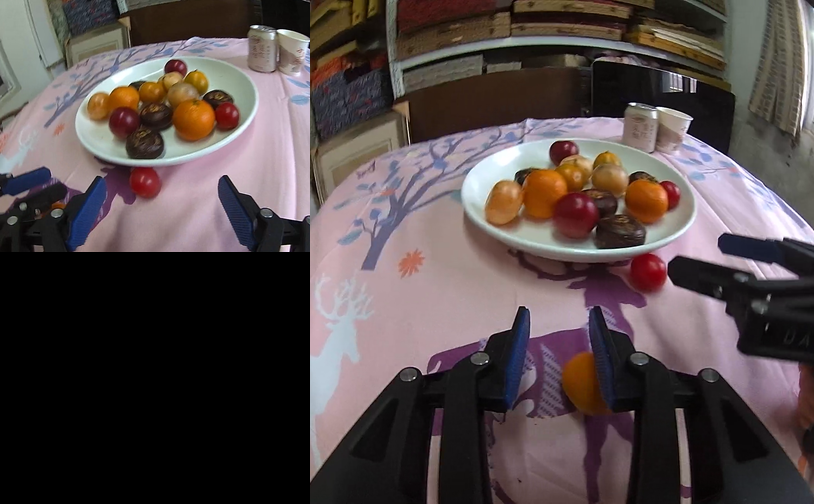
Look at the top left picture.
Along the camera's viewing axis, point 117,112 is 7.6 in out.
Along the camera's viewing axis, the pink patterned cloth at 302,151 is 5.5 in out.
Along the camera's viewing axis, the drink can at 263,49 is 10.1 in out.
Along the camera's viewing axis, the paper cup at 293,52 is 8.8 in out.
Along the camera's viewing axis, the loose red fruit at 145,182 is 5.8 in out.
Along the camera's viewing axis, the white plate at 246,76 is 8.7 in out.
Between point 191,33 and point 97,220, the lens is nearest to point 97,220.
